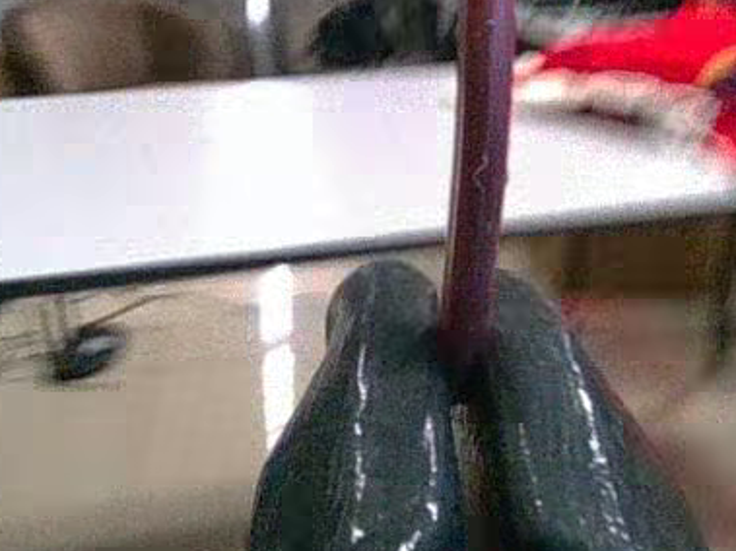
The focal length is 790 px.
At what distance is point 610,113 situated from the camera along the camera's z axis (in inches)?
39.88

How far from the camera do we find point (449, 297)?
7.2 centimetres

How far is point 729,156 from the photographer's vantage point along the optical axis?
86.3 cm

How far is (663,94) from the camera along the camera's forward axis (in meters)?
0.952

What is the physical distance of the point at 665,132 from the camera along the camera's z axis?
3.064 feet

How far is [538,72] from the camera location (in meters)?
1.149

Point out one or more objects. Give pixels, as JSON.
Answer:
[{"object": "hanger", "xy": [474, 51]}, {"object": "long white desk", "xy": [45, 196]}]
